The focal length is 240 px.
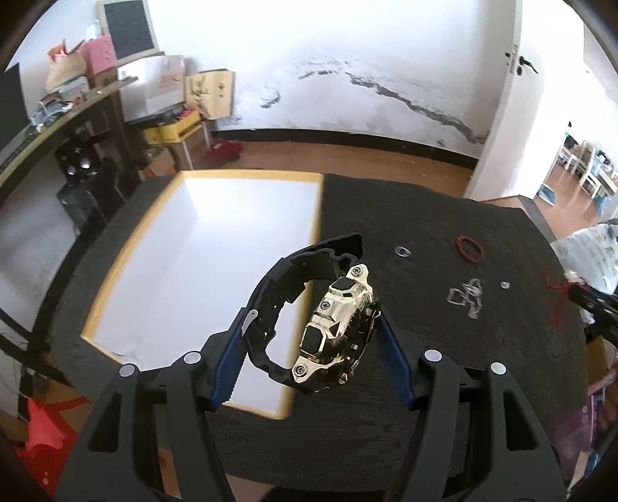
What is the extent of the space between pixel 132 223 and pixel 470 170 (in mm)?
2057

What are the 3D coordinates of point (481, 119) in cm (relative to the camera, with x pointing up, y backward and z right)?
(94.2, -117.9, 124.1)

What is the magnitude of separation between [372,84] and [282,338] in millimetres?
1536

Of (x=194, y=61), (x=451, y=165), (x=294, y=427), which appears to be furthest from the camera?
(x=451, y=165)

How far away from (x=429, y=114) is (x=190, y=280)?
5.501 feet

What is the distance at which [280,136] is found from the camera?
155.0 centimetres

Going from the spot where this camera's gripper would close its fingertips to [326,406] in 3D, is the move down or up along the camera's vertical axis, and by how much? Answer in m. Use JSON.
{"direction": "down", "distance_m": 0.149}

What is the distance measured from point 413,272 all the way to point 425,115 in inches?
57.59

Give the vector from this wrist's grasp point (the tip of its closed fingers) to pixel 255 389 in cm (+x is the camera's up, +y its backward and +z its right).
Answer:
(-13.2, -11.3, -6.4)

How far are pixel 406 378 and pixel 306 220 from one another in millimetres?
349

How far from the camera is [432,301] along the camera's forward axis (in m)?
0.32

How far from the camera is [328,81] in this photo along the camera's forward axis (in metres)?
1.22

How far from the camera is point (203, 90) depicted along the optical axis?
3.761 ft

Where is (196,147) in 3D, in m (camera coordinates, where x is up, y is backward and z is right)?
(0.639, -1.252, -0.703)

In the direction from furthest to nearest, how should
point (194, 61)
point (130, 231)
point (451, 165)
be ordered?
point (451, 165), point (194, 61), point (130, 231)

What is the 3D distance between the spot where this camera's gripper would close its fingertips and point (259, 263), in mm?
242

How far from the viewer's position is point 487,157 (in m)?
0.93

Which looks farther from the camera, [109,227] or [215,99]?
[215,99]

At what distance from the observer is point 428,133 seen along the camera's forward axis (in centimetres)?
137.5

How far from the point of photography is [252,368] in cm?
25.9

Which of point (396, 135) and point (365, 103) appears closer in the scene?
point (365, 103)

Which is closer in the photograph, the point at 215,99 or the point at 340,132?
the point at 215,99

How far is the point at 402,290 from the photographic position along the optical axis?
0.34 metres

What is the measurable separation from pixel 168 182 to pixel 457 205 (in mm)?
717

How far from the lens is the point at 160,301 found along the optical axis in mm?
308

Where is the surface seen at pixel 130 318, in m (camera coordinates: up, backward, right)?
(-0.096, -0.250, -0.249)

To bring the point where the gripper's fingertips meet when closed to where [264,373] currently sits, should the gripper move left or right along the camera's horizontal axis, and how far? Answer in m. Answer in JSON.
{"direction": "left", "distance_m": 0.055}
